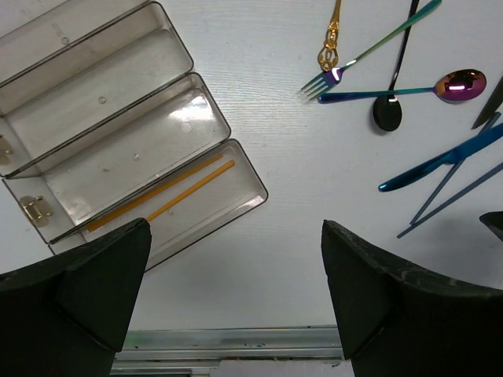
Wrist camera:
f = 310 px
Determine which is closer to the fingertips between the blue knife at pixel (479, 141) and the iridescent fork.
the iridescent fork
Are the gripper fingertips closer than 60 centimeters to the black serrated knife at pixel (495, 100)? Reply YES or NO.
YES
